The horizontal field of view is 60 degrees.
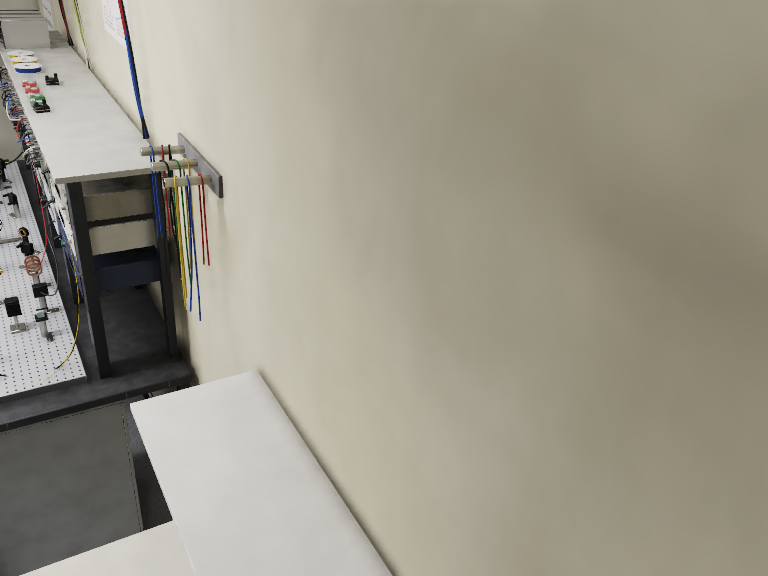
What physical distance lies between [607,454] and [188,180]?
4.219ft

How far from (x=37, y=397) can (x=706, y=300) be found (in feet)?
7.197

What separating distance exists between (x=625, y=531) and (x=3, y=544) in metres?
2.410

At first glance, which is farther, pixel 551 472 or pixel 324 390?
pixel 324 390

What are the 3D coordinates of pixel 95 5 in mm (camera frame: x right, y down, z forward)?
(-1153, -1129, 2675)

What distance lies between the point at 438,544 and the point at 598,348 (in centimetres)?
53.3

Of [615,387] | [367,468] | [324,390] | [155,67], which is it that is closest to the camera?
[615,387]

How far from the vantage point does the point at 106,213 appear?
2128 millimetres

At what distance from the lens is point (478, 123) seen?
30.32 inches

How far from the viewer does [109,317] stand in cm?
263.1

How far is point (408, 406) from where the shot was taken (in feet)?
3.466

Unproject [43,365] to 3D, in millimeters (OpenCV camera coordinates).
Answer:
(-1170, 266, 2300)

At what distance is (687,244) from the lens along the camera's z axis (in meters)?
0.565

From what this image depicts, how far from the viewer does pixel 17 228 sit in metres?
3.150

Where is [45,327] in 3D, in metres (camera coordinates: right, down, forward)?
(-1.224, 0.143, 2.420)

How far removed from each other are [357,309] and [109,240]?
134.6 centimetres

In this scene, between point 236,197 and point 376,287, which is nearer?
point 376,287

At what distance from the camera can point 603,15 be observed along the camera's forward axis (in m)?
0.592

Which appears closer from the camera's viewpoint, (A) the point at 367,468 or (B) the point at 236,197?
(A) the point at 367,468

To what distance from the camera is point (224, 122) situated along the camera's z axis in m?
1.565

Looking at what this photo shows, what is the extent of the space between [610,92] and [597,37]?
0.051 m

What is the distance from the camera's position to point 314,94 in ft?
3.688

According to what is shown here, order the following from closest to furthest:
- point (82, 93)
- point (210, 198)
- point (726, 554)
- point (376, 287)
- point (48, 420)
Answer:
point (726, 554), point (376, 287), point (210, 198), point (48, 420), point (82, 93)
